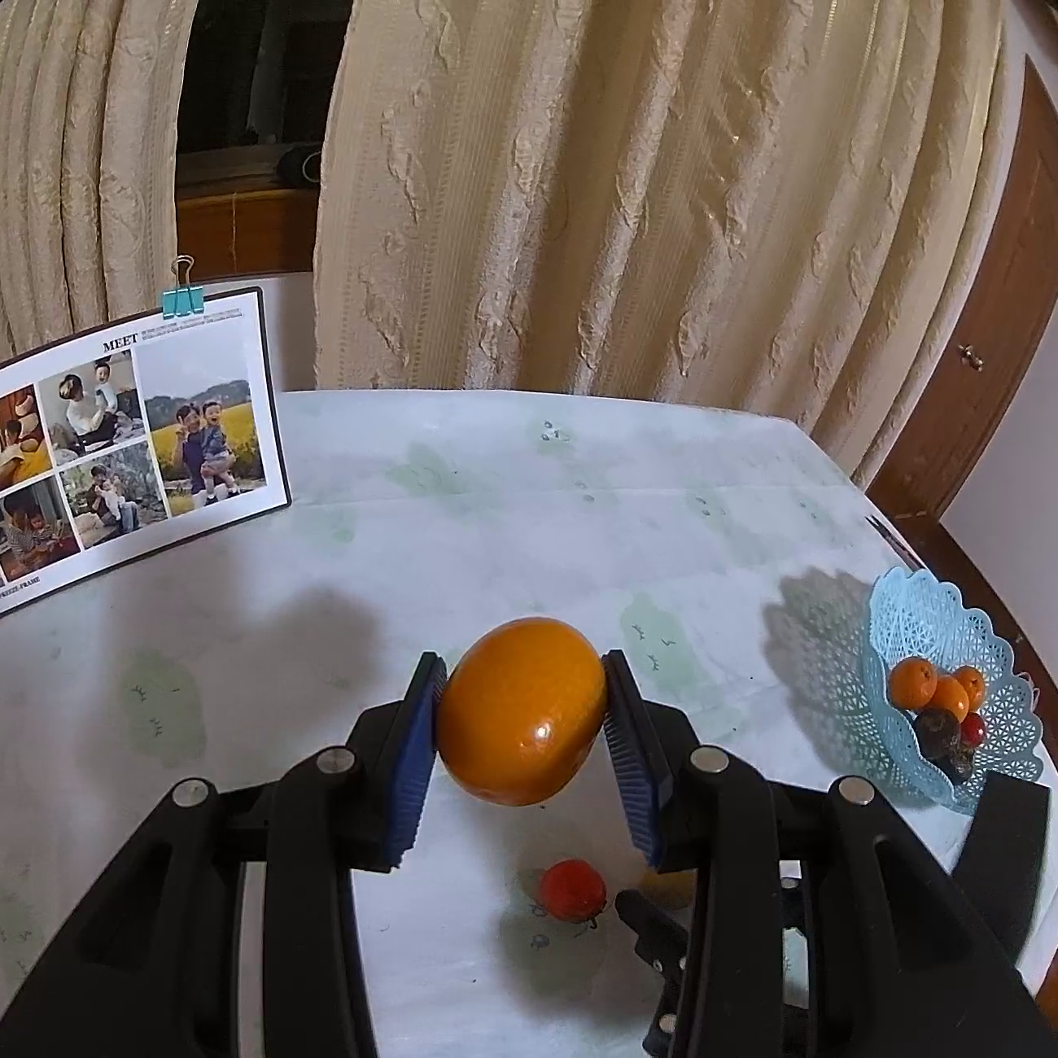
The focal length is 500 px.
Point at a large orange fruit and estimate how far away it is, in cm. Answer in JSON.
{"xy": [520, 710], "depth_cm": 9.6}
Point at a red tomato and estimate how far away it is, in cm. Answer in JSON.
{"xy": [570, 890], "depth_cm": 15.9}
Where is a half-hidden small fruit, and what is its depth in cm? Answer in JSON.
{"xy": [914, 681], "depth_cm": 25.3}
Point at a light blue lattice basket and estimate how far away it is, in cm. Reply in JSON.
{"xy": [918, 615], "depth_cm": 31.1}
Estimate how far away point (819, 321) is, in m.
0.72
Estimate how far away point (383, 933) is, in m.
0.15
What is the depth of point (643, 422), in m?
0.46
